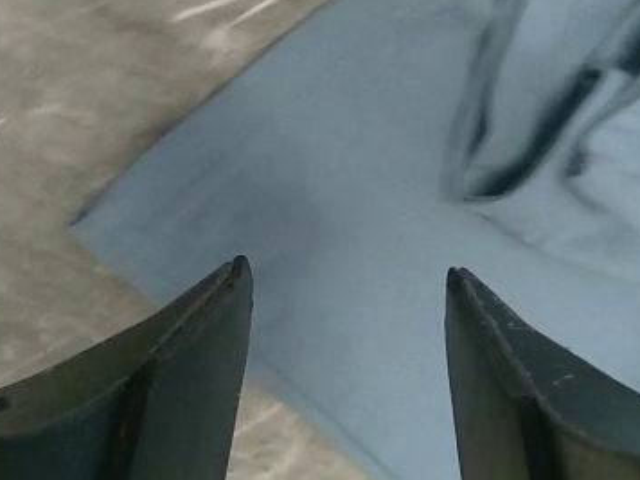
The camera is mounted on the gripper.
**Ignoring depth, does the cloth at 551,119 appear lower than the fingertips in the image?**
No

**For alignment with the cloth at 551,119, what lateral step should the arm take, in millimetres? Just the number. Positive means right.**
+65

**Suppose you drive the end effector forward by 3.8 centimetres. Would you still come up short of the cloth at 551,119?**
Yes

